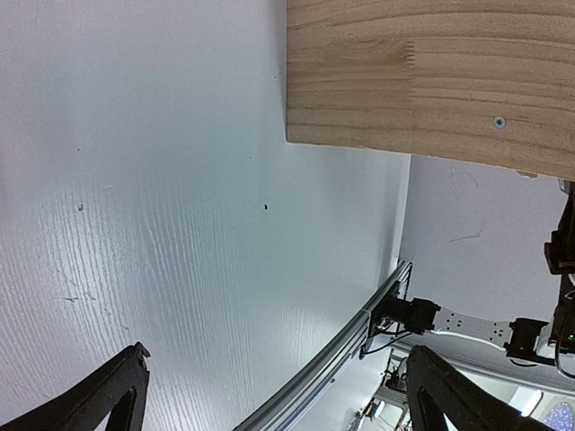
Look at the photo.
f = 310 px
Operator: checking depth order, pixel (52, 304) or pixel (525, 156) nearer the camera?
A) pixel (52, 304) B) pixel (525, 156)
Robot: A) pixel (52, 304)
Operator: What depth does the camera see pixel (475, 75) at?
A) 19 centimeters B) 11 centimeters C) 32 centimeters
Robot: A) 19 centimeters
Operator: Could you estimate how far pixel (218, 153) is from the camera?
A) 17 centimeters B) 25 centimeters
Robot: B) 25 centimeters
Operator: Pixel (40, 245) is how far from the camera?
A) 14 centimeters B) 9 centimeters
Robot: A) 14 centimeters
